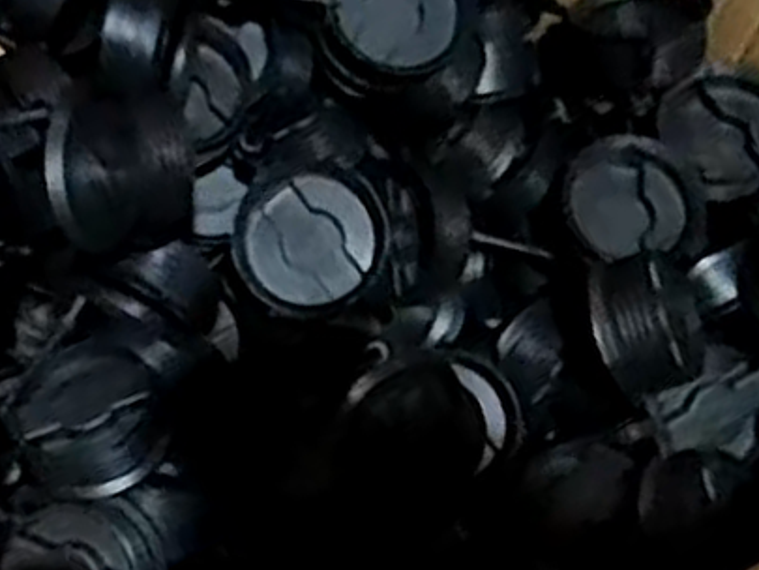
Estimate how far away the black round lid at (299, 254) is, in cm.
65.6
